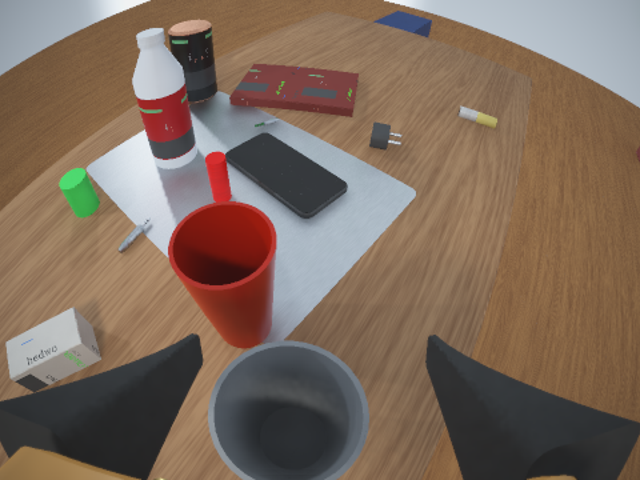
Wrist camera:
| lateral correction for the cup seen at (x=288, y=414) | Left 2.7 cm. |
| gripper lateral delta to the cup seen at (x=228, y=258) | Left 7.3 cm. |
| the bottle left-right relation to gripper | Left. |
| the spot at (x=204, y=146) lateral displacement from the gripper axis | Left 16.5 cm. |
